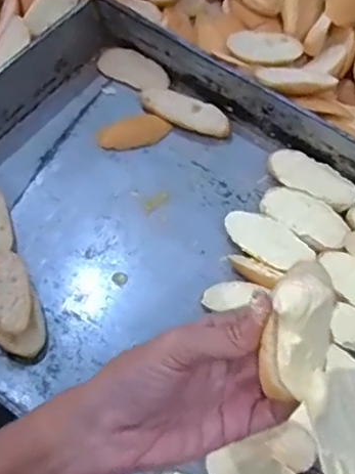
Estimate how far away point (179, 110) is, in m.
0.580
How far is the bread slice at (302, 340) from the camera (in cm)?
27.8
